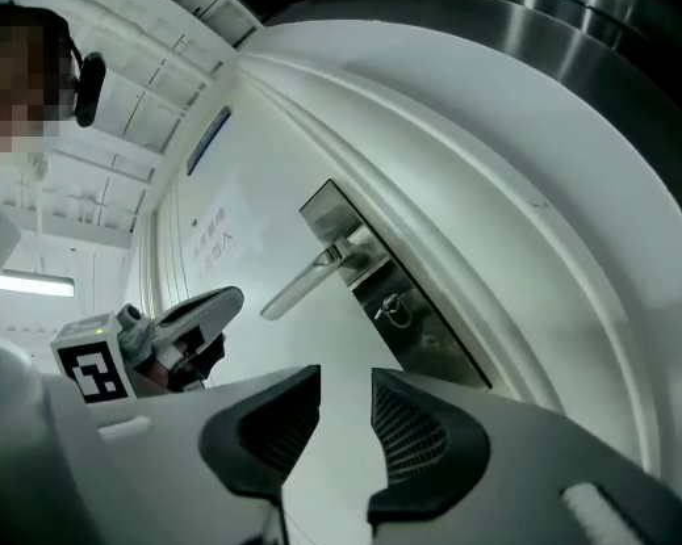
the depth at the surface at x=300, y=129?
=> 292 millimetres.
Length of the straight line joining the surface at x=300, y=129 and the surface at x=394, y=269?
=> 285 millimetres.
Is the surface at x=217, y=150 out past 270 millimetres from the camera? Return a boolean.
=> True
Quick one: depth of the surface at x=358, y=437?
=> 221 millimetres.
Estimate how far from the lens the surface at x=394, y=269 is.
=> 217 millimetres.
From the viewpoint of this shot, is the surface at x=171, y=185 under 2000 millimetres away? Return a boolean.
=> True
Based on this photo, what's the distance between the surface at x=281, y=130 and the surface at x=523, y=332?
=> 512 millimetres.
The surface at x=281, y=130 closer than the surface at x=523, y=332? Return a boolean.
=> False
